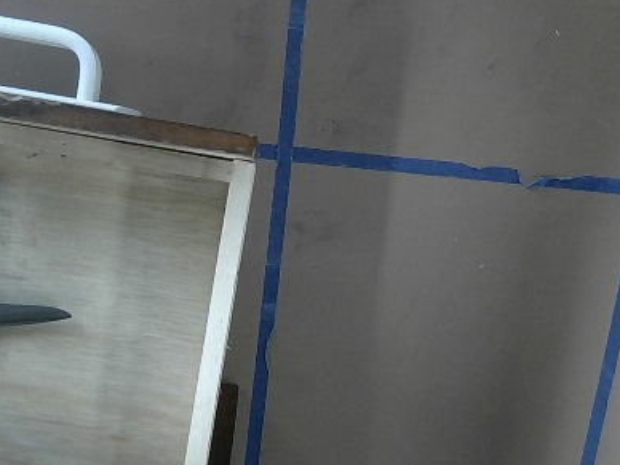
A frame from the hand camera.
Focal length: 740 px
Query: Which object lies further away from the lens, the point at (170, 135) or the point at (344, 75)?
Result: point at (344, 75)
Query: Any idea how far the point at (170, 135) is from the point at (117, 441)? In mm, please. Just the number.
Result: 164
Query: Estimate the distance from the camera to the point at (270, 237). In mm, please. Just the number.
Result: 487
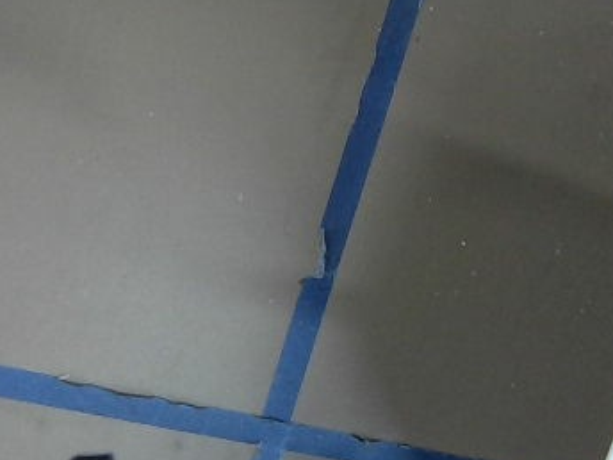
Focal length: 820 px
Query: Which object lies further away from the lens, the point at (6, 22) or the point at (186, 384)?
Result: point at (186, 384)
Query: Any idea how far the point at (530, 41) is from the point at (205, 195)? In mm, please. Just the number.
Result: 114
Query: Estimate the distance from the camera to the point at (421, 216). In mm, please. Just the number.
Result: 269
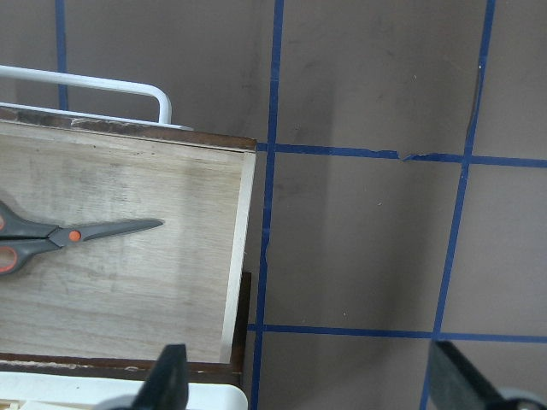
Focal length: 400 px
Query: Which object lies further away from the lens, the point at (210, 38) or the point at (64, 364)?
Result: point at (210, 38)
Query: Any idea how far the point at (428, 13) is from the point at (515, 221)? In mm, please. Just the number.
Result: 277
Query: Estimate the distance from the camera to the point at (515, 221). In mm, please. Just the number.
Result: 499
